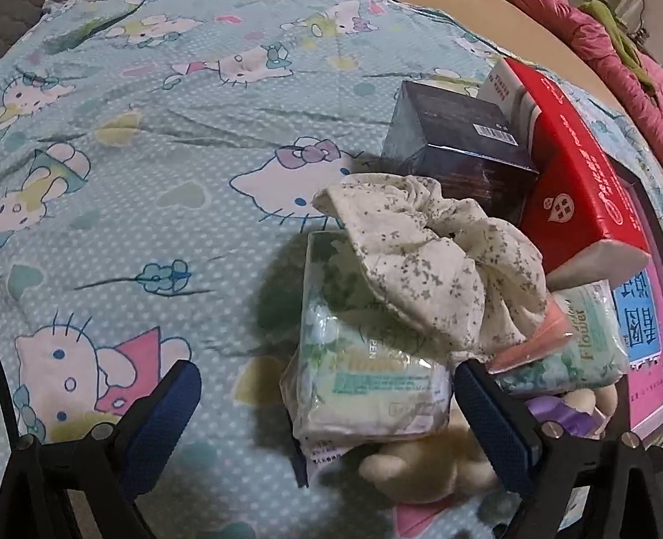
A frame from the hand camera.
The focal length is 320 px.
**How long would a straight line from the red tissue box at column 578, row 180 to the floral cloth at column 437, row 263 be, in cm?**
11.2

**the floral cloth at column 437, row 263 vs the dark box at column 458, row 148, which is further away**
dark box

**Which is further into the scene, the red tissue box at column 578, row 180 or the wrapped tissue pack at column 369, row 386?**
red tissue box

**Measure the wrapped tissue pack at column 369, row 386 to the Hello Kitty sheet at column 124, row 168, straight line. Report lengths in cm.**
19.8

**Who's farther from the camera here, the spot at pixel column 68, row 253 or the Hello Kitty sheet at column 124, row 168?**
Hello Kitty sheet at column 124, row 168

